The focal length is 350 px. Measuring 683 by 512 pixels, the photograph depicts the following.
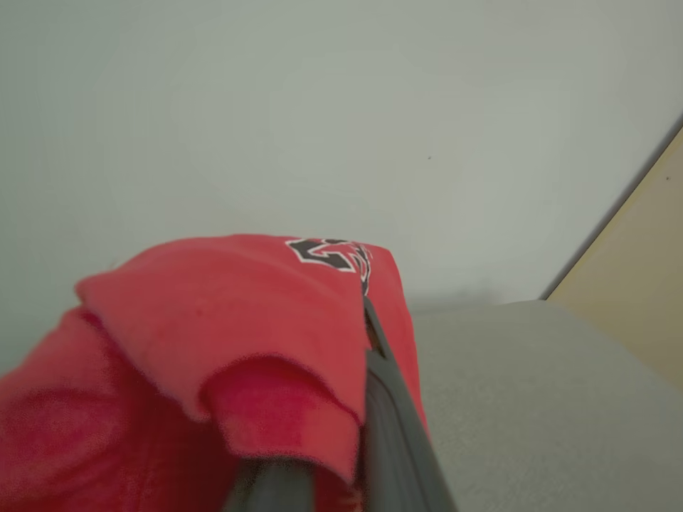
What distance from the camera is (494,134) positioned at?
49.6 cm

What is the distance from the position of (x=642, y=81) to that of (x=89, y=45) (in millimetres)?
786

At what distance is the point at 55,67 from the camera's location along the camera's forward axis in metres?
0.249

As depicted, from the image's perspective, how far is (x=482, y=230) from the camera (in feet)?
2.039

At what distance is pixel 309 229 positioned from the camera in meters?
0.443

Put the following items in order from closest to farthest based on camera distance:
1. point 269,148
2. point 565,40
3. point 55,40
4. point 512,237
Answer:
1. point 55,40
2. point 269,148
3. point 565,40
4. point 512,237

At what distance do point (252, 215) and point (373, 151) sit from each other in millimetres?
160

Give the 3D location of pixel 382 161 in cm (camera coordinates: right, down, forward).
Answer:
(5.0, -11.6, 43.3)

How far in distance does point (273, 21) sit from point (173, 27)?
0.078 metres

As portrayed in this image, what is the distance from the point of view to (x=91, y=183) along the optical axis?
30.1 centimetres

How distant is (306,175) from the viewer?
39.7 cm

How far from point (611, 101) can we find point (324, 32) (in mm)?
541

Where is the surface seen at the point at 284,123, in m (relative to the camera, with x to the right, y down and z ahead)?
(-0.056, -0.130, 0.352)

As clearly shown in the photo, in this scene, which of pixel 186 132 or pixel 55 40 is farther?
pixel 186 132

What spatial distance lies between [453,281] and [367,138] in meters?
0.382

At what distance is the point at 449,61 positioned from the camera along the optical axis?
1.297ft

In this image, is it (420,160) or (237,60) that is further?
(420,160)

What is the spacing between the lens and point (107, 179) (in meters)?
0.306

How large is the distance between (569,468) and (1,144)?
1.818 feet

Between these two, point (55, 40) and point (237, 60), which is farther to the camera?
point (237, 60)

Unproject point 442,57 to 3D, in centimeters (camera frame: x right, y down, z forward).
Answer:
(10.9, -21.6, 38.8)

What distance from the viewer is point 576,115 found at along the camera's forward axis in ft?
1.827

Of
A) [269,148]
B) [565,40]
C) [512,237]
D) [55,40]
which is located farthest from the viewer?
[512,237]
